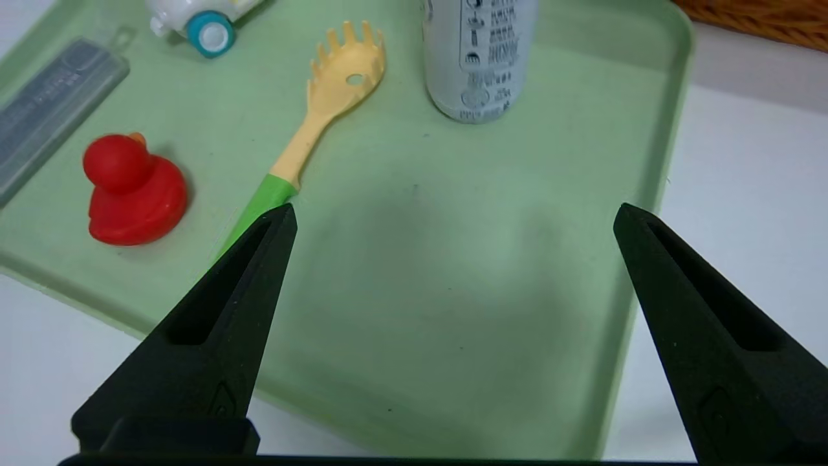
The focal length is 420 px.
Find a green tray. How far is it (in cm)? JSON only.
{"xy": [447, 345], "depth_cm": 18.2}
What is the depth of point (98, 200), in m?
0.19
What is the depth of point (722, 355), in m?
0.08
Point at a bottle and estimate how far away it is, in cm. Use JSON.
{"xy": [479, 31], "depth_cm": 16.9}
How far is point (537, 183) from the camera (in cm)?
21.1
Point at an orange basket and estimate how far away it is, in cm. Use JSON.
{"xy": [789, 21], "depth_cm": 22.0}
